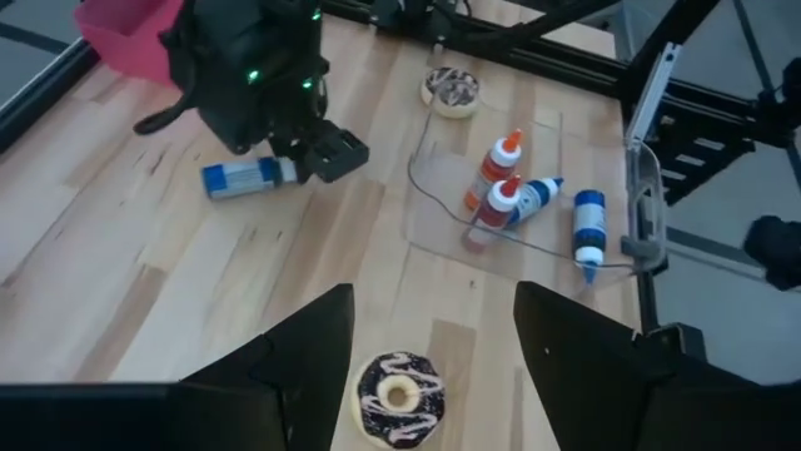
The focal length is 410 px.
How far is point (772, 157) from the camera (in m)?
2.08
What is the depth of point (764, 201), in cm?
188.9
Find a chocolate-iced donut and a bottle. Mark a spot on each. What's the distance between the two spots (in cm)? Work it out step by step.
Chocolate-iced donut: pixel (399, 400), depth ≈ 34.7 cm
Bottle: pixel (248, 178), depth ≈ 43.0 cm
Offset in the image plane ≈ 25.8 cm
Depth offset = 43.0 − 34.7 = 8.3 cm
Distance = √(offset in the image plane² + depth offset²) = √(25.8² + 8.3²) = 27.1 cm
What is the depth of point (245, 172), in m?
0.43
